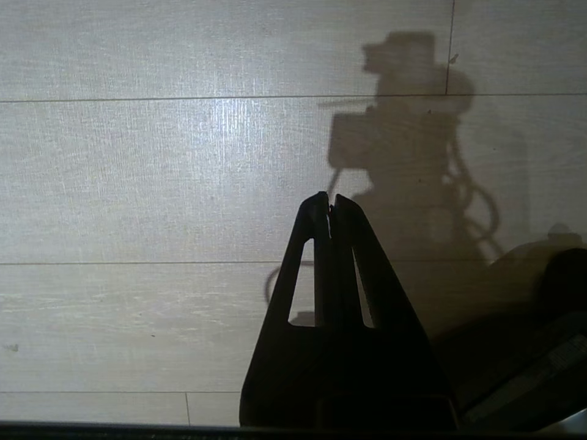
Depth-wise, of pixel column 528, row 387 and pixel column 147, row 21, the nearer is pixel column 528, row 387.
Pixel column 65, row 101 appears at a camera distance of 439 mm.
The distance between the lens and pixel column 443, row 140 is 446 mm.
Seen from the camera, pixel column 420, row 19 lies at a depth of 411 mm.
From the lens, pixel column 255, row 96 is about 437 mm away.
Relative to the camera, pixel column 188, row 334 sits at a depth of 522 mm.
